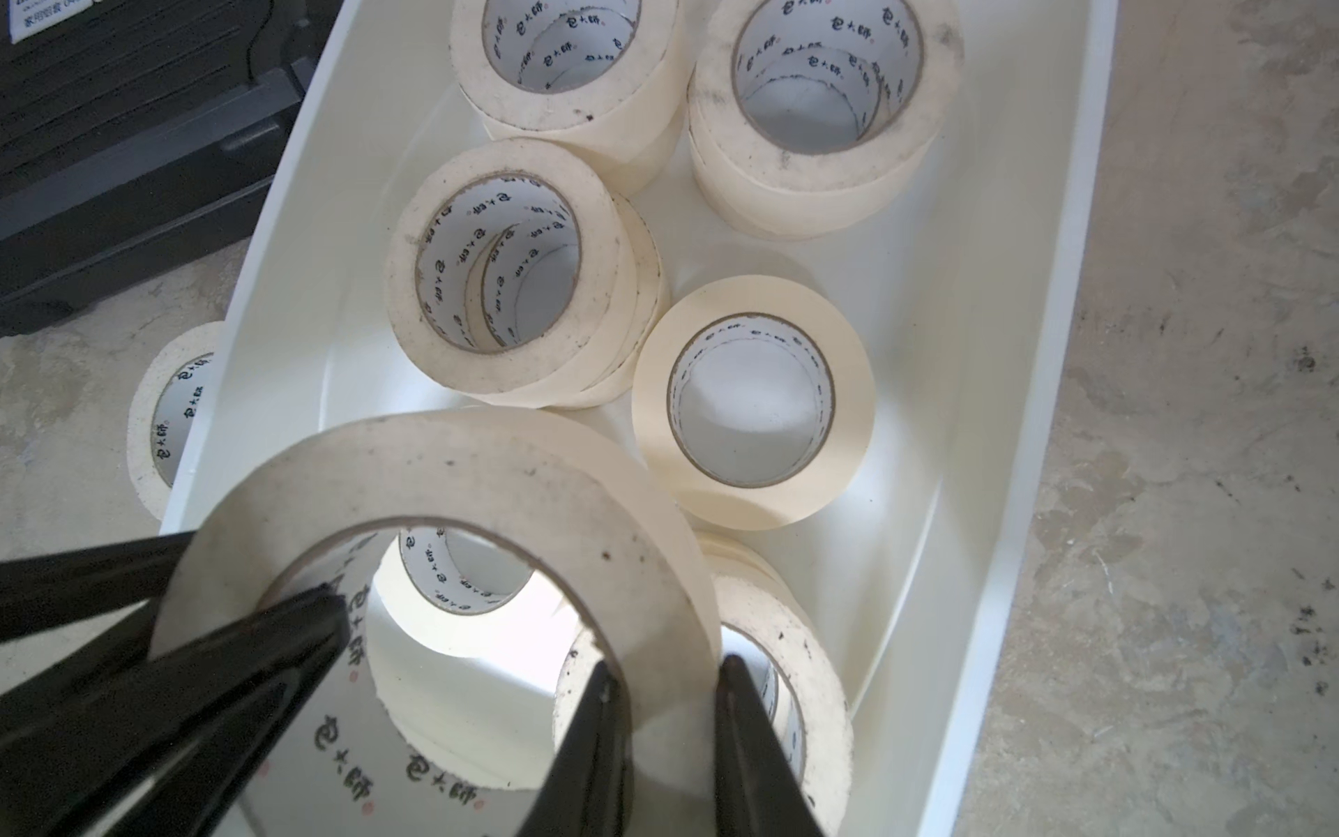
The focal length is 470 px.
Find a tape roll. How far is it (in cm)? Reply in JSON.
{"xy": [755, 379], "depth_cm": 26.3}
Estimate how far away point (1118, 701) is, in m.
0.23
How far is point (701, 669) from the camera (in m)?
0.08
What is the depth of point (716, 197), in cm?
25.4
